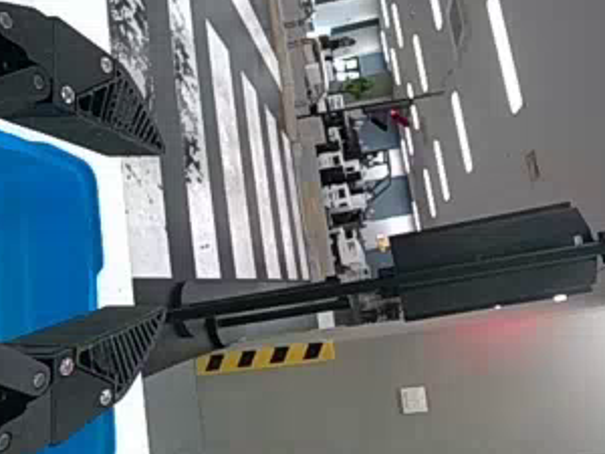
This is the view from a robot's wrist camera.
Along the viewing direction, how far away is point <53, 283>? approximately 0.46 m
What's the z-distance of point <216, 140> from the camera? approximately 3.51 m
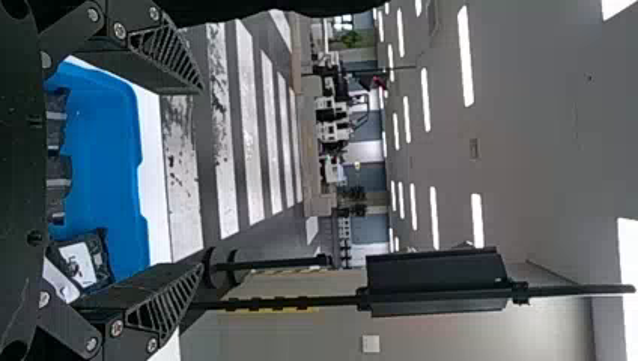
Along the viewing direction, how far away is point <282, 163>? approximately 5.22 m
What's the z-distance of point <416, 51> from the camera? approximately 7.09 m
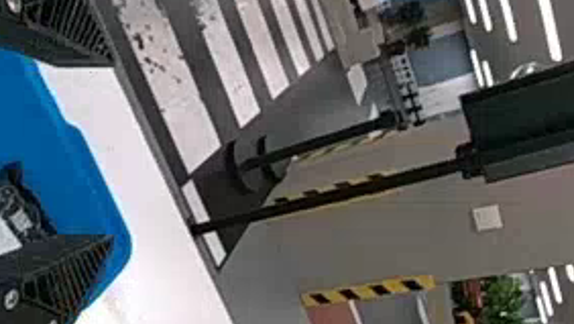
Along the viewing direction, how far away is point <434, 137>? approximately 2.66 m
What's the z-distance of point <23, 178> from the camera? approximately 0.34 m
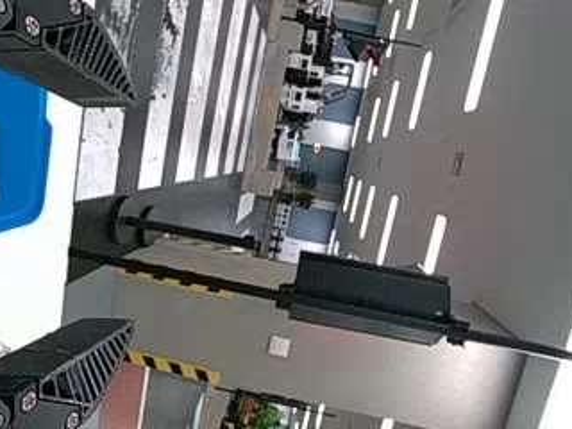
Along the viewing direction, how far away is point <567, 75>? approximately 2.67 m
What's the z-distance of point <167, 27> from the camera? approximately 2.56 m
